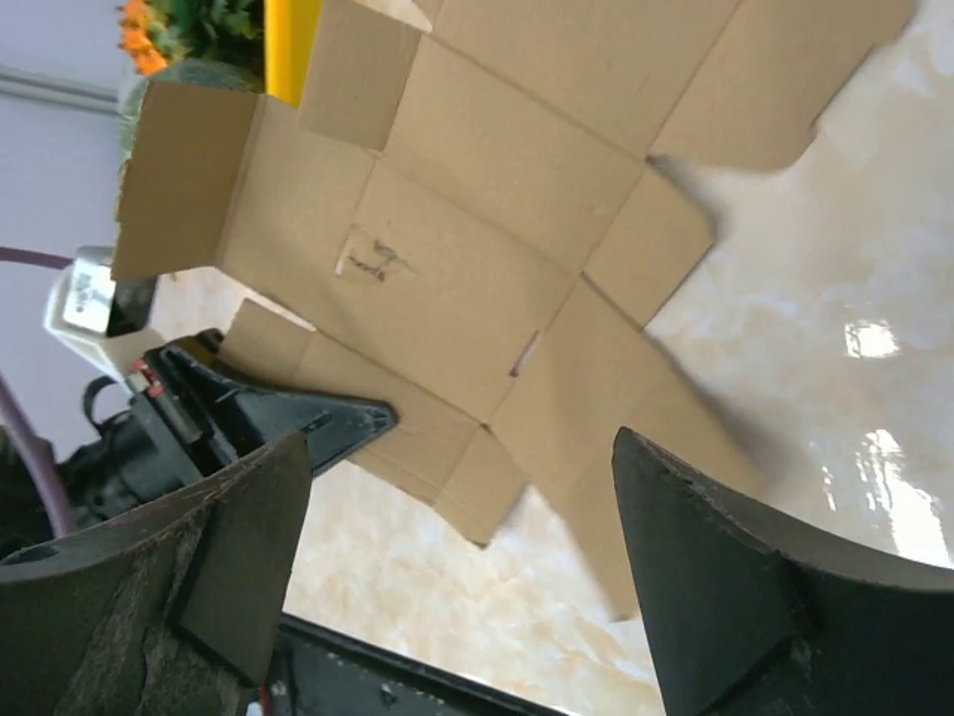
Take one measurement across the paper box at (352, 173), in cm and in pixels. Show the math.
True span ≈ 22.9 cm
Opposite edges: (144, 106), (682, 280)
Span in the image = √((682 − 144)² + (280 − 106)²) = 565 px
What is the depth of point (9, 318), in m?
0.761
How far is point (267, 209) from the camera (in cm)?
29.4
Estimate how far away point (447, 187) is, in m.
0.273
